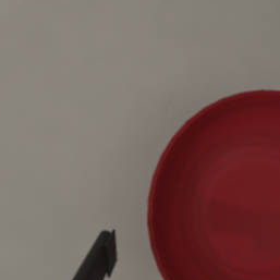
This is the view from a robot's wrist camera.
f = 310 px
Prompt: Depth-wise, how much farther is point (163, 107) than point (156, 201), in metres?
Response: About 0.052 m.

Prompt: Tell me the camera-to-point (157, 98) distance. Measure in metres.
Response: About 0.244 m.

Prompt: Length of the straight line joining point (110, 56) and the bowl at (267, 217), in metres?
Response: About 0.172 m.

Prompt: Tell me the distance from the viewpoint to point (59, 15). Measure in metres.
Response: About 0.263 m.

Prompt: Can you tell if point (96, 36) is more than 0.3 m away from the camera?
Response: No.

